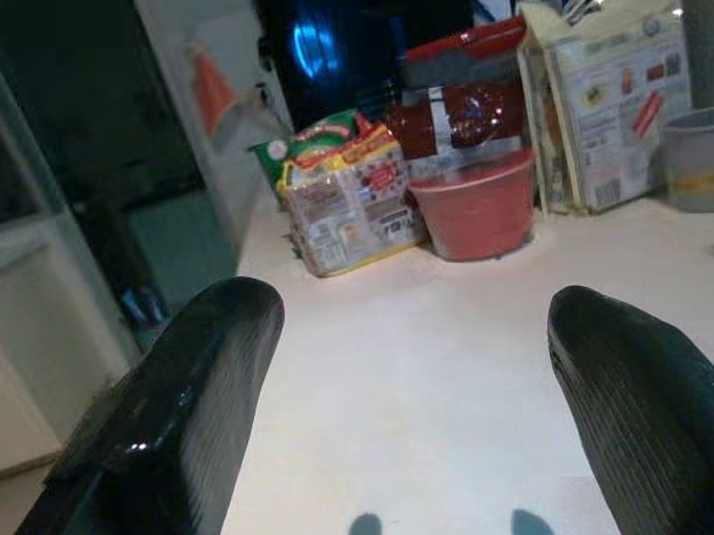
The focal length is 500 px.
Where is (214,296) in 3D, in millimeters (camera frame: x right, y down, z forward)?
(-25, 5, 87)

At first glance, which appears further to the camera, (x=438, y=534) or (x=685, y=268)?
(x=685, y=268)

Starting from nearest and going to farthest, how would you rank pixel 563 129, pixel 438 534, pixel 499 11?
pixel 438 534 < pixel 563 129 < pixel 499 11

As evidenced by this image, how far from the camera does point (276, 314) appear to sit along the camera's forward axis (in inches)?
4.00

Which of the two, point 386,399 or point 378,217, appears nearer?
point 386,399

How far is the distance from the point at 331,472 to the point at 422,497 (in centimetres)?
5.6

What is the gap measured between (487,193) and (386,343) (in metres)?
0.170

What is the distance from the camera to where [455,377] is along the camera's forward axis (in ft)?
1.053

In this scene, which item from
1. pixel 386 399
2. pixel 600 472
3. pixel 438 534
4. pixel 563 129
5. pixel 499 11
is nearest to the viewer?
pixel 600 472

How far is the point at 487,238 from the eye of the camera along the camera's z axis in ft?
1.550

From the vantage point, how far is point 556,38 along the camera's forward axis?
0.459m

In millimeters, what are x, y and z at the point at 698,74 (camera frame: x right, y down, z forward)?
(359, -202, 510)

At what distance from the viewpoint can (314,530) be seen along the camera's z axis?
0.778 feet

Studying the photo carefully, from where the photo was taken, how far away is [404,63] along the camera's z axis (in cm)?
62.7

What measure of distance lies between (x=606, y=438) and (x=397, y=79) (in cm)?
64.3

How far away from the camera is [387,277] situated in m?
0.517

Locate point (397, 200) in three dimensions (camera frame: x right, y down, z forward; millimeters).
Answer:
(45, -75, 556)

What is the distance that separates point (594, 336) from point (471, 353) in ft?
0.876

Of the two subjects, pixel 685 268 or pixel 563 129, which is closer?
pixel 685 268

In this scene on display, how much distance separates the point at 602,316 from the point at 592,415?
17 mm

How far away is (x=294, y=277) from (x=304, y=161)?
0.138 metres

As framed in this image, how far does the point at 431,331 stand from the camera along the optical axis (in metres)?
0.388

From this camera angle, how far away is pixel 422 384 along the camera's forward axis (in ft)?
1.063
